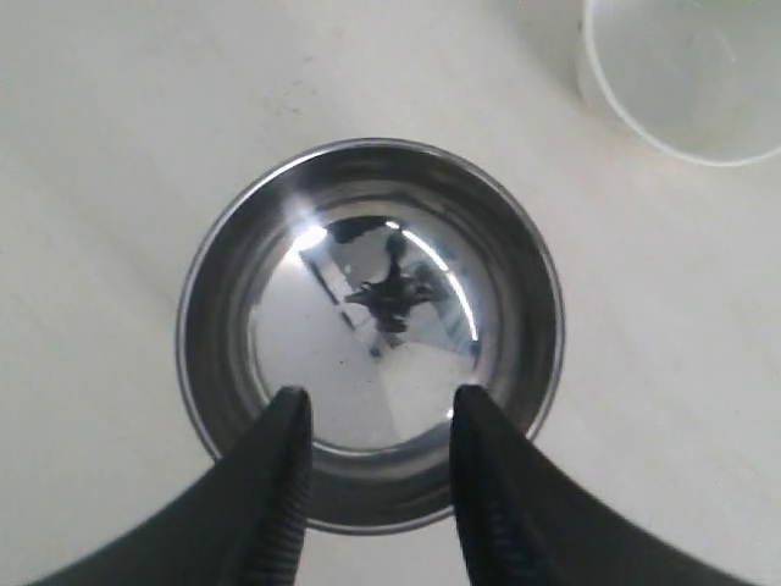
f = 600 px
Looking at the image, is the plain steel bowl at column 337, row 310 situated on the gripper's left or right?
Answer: Left
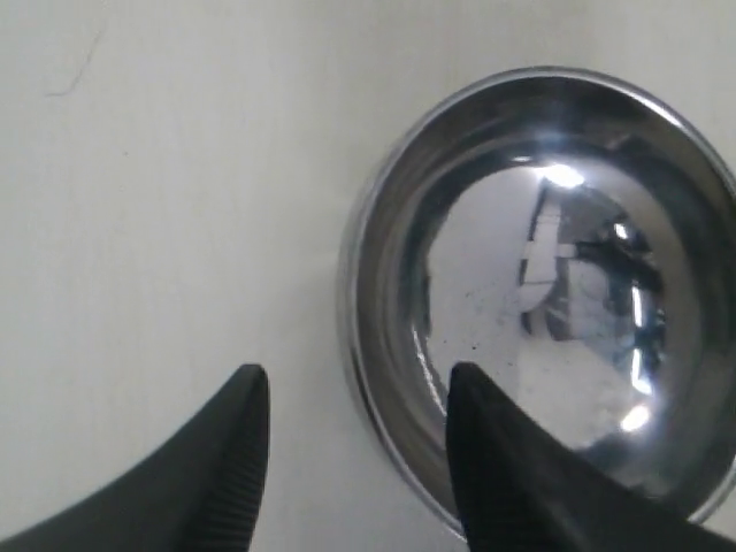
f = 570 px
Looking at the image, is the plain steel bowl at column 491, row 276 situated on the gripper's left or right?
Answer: Right
